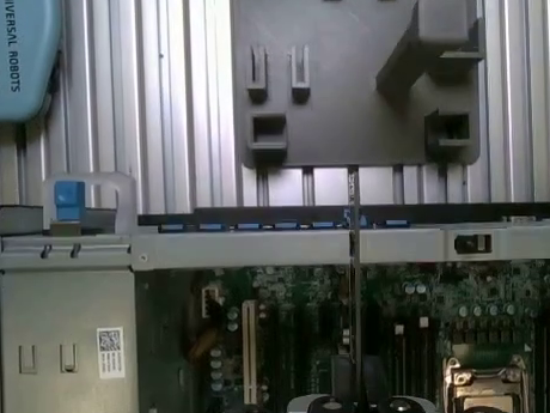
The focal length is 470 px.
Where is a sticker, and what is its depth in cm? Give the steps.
Pixel: (109, 336)
Edge pixels: (110, 328), (112, 379)
Span in pixels = √((112 − 110)² + (379 − 328)²) = 51 px
True span ≈ 2.6 cm
Depth = focal length × true span / span in pixels = 470 × 2.6 / 51 = 24.0 cm
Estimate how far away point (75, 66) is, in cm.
39.2
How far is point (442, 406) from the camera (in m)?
0.394
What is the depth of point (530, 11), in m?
0.418
